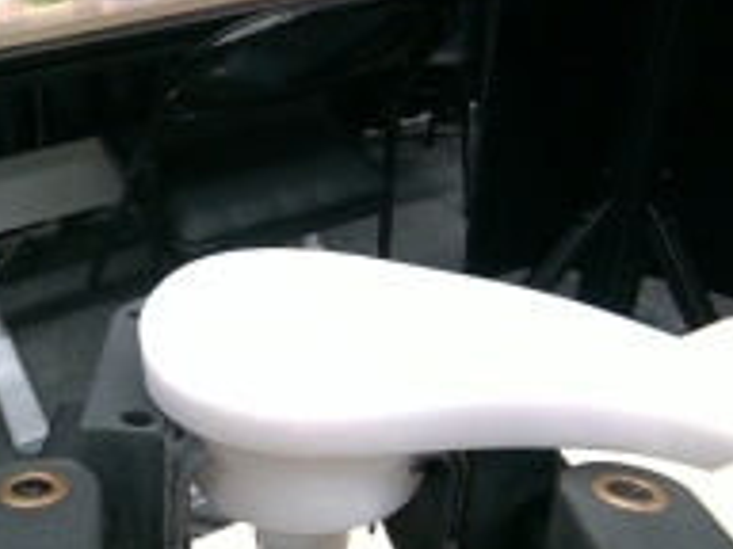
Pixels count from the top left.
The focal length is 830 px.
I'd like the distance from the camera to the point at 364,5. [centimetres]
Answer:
101.7 cm or so.
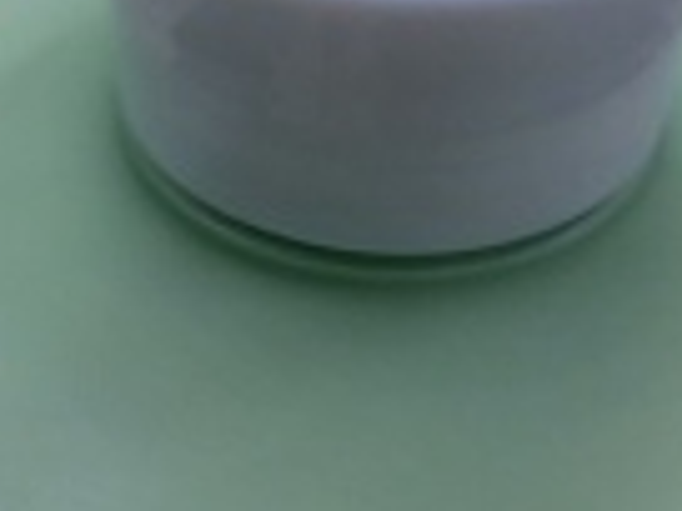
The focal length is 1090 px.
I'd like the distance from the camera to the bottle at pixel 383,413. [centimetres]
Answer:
6.3 cm or so.
